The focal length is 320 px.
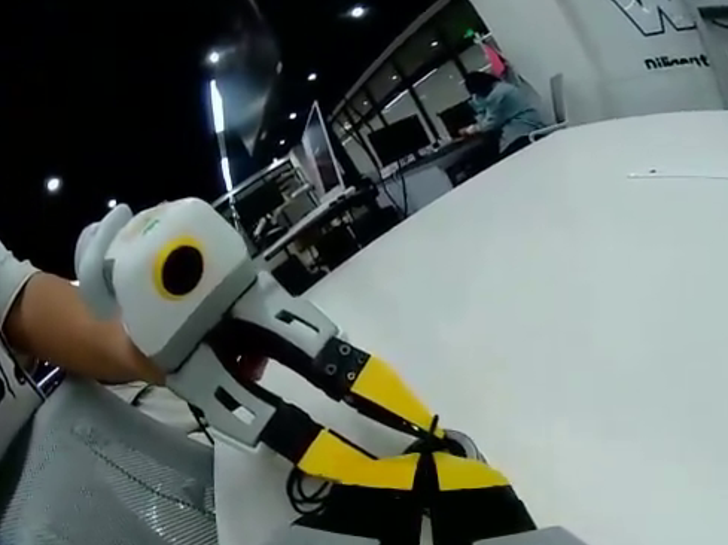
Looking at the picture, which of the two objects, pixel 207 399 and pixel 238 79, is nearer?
pixel 207 399

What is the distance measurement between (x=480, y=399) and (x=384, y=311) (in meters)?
0.180

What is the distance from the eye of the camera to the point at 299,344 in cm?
15.0

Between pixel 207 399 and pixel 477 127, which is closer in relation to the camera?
pixel 207 399

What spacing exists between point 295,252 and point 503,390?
12.441 ft

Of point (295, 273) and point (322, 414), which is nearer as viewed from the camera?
point (322, 414)

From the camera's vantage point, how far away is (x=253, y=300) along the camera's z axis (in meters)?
0.169

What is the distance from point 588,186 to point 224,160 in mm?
4897

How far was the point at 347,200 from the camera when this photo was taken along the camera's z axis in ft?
2.482

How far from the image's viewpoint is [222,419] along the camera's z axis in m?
0.125

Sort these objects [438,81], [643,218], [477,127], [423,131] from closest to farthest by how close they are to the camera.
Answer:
1. [643,218]
2. [477,127]
3. [423,131]
4. [438,81]

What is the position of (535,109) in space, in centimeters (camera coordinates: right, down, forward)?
(109.4, -115.4, 170.0)

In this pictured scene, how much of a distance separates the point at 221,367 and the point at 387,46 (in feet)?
14.858

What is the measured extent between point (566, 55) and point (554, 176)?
6.459 feet

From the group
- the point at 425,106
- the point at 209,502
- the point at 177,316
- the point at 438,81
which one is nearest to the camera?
the point at 177,316

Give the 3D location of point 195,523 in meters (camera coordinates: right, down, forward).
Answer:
(-0.173, 0.221, 0.191)

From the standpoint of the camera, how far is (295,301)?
0.168m

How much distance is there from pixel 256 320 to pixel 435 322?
151mm

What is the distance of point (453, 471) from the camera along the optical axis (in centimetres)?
8.2

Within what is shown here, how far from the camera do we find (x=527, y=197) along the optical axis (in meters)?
0.402

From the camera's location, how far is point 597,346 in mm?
133

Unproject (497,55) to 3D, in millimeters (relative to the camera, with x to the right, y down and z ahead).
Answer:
(911, -1692, 1815)

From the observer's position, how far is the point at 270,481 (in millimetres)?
188
